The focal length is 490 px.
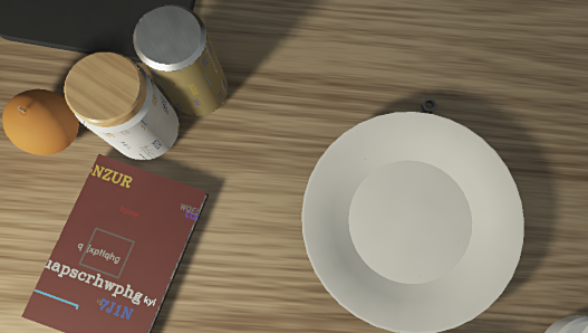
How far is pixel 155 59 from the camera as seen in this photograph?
1.505ft

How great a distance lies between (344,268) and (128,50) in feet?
1.14

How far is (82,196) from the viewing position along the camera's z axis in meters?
0.54

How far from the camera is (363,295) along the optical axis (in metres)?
0.50

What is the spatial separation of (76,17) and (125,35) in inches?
2.38

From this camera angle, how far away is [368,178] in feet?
1.78

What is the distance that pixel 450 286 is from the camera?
0.51 meters

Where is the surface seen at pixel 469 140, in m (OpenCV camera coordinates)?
(0.197, -0.029, 0.534)

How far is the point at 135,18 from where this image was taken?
0.60 meters

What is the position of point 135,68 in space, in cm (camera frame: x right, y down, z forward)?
(-14.1, -8.6, 46.2)

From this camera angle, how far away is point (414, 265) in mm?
516

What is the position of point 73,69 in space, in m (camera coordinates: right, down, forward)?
(-0.195, -0.085, 0.464)

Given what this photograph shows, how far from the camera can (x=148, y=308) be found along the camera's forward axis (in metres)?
0.51

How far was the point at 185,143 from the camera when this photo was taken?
0.57 m
